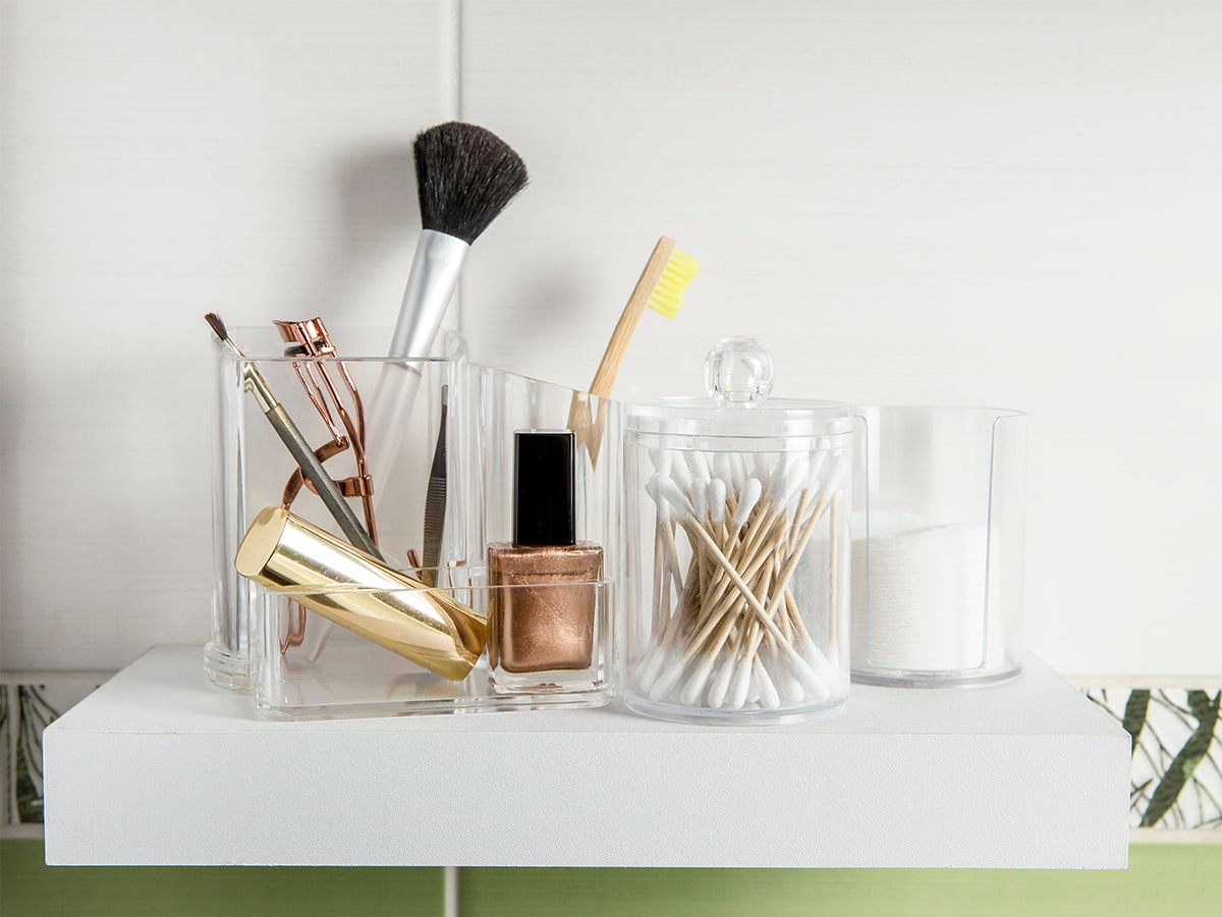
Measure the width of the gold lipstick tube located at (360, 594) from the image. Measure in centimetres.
2.0 centimetres

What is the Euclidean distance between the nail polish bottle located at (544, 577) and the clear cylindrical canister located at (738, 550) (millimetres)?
56 millimetres

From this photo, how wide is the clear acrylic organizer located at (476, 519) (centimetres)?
11.7 centimetres

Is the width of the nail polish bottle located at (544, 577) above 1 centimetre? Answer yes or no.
Yes

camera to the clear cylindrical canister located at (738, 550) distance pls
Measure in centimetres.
46.6 centimetres

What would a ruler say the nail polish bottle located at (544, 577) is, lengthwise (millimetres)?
74 millimetres

